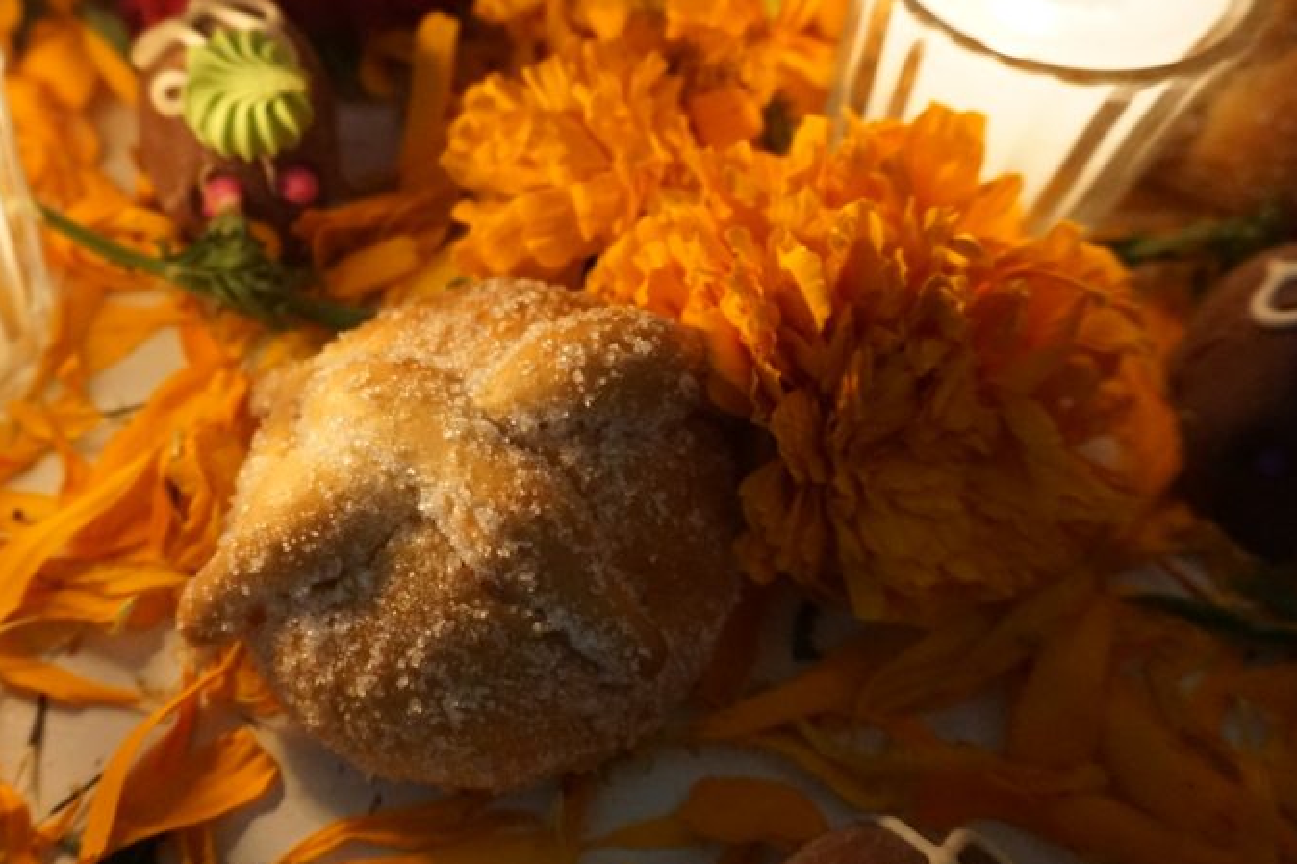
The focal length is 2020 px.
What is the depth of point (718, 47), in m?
0.328
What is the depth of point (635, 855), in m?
0.290
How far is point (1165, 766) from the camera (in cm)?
29.1
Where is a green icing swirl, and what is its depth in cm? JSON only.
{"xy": [247, 95], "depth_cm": 30.9}
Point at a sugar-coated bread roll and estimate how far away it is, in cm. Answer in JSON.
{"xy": [480, 537], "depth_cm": 26.9}
